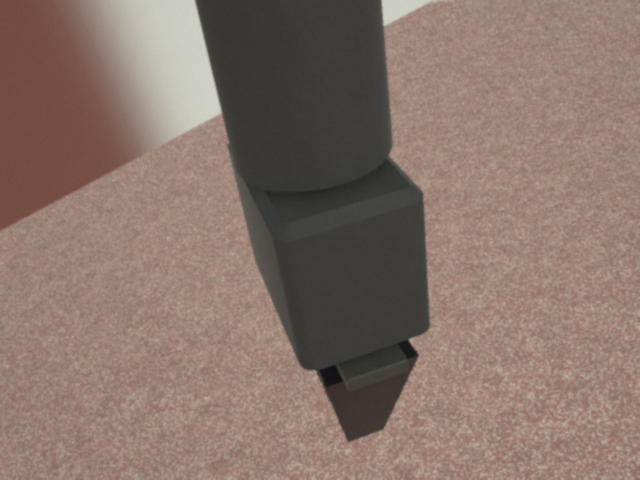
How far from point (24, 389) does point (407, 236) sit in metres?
2.319

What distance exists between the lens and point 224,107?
19.7 centimetres

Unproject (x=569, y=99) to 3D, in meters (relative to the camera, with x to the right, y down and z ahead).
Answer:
(1.135, -0.639, 3.006)

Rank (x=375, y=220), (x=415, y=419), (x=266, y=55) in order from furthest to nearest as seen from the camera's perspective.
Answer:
(x=415, y=419), (x=375, y=220), (x=266, y=55)

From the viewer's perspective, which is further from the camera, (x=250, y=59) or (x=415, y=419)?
(x=415, y=419)

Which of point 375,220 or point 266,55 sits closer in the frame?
point 266,55

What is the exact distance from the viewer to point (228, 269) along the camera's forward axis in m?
2.537

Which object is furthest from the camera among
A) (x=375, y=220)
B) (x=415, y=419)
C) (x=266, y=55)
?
(x=415, y=419)

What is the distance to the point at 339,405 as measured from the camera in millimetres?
246

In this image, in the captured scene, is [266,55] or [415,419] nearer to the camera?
[266,55]

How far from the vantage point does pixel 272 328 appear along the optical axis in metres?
2.128

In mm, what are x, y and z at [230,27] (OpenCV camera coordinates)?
(-24, -56, 174)

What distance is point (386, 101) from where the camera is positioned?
0.201m

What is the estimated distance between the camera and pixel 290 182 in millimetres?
197

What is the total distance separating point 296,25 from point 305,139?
0.032 metres

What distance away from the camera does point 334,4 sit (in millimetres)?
170

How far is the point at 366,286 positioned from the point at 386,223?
0.023 m

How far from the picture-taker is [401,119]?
11.049 feet

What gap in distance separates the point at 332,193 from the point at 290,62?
4.3 centimetres

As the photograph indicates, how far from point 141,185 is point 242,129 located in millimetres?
3544

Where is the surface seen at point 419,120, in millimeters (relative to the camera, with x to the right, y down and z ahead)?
(495, -595, 3289)

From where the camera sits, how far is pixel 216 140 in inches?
153.48

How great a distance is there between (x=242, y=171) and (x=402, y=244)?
5.5 cm
